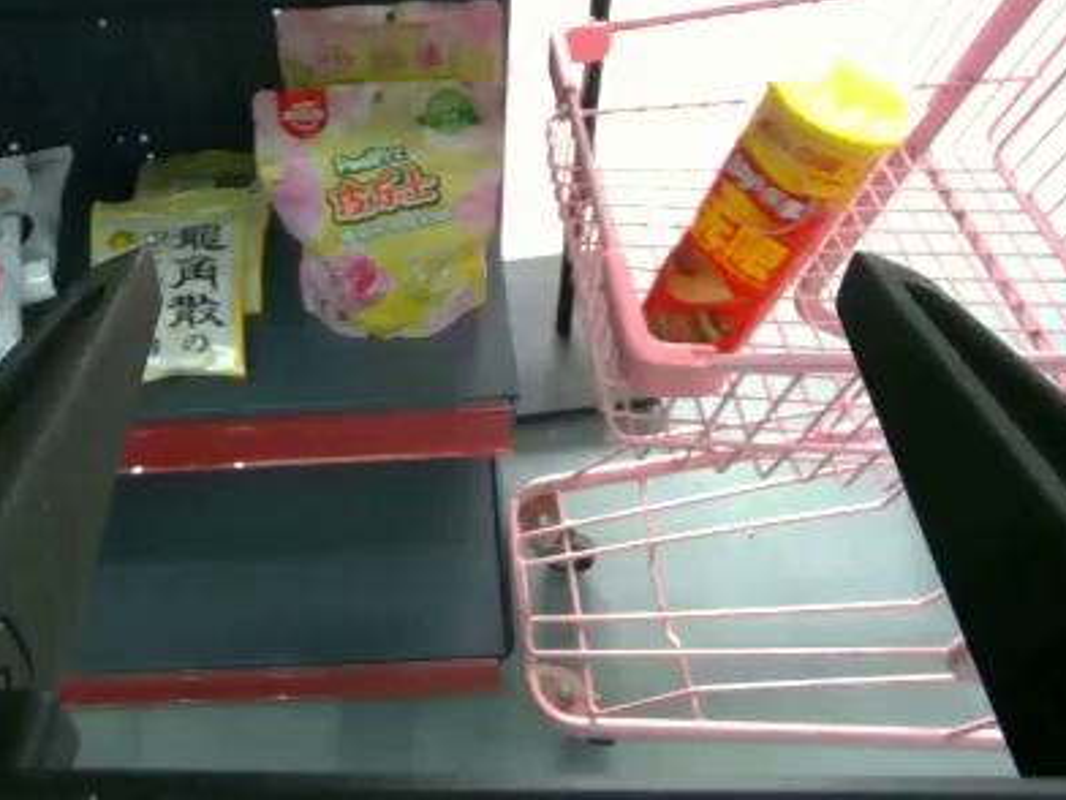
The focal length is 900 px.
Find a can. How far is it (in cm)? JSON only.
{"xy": [825, 129], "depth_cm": 40.0}
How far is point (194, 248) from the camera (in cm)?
73.3
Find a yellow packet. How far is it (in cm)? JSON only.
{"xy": [191, 227], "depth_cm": 75.0}
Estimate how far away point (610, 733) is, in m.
0.897
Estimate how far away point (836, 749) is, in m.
1.006
